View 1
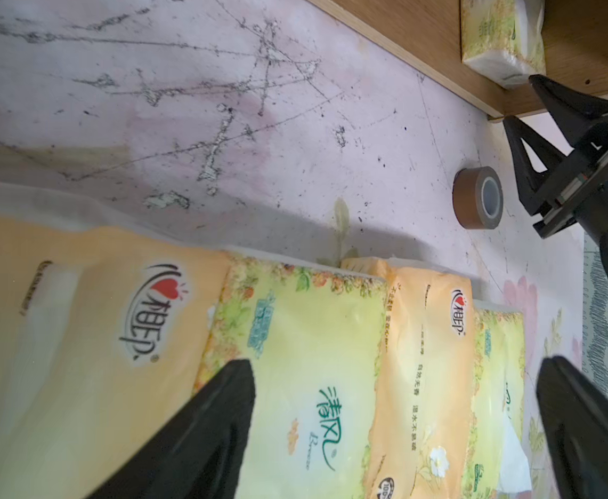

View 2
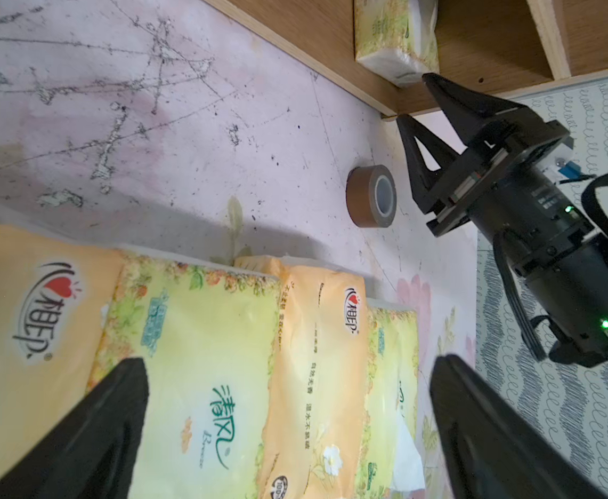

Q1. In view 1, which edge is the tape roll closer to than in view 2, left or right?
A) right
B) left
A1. A)

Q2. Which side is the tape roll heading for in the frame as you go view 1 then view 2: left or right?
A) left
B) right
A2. A)

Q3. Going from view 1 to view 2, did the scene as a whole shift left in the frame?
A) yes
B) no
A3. A)

